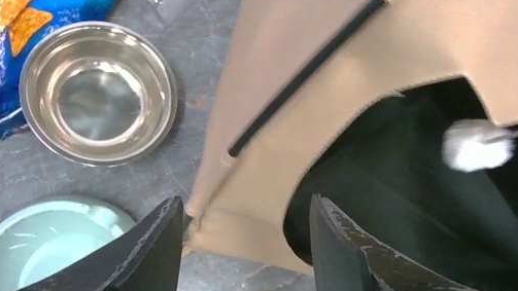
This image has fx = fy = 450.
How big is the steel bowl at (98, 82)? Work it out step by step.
Actual span ~ 13.3 cm
Opposite edges: (20, 93), (176, 93)
Span in pixels = 176 - 20 = 156 px
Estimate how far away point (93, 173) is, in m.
0.429
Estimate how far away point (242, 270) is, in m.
0.406
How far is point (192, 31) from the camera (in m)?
0.478
